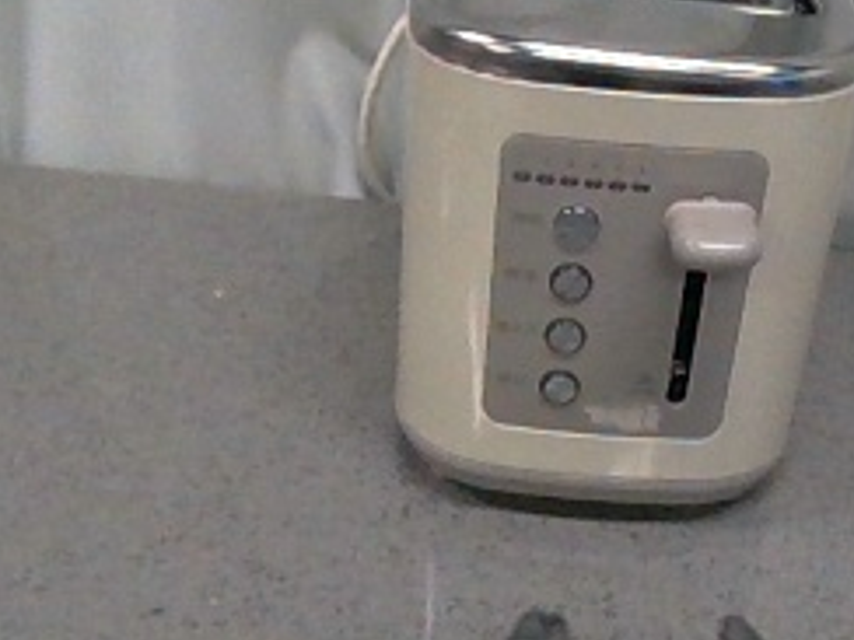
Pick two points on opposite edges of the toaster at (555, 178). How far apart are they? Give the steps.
Actual size: about 14.2 cm
Edge pixels: (403, 164), (836, 205)
Size in pixels = sqrt((836 - 403)^2 + (205 - 164)^2) = 435 px
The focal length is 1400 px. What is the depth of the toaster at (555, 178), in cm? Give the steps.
Distance from the camera = focal length * actual size / size in pixels = 1400 * 14.2 / 435 = 45.7 cm
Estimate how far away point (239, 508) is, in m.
0.517
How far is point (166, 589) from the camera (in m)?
0.477
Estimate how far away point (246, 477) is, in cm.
53.4
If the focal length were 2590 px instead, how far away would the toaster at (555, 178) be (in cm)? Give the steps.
Distance from the camera = focal length * actual size / size in pixels = 2590 * 14.2 / 435 = 84.5 cm
